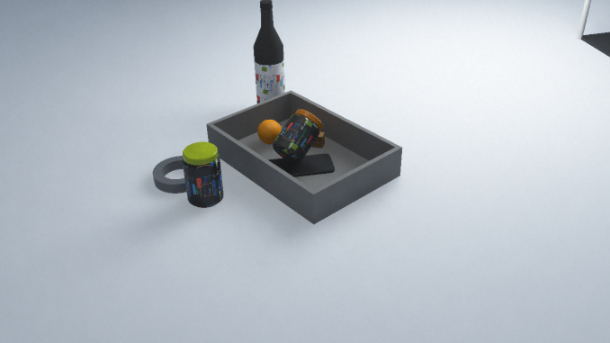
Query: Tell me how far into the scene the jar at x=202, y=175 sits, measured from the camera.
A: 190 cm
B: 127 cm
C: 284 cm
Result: B
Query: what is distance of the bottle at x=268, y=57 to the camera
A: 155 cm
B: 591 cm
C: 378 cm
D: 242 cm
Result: A
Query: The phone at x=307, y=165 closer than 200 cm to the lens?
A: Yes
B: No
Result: A
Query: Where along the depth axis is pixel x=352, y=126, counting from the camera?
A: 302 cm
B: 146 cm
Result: B
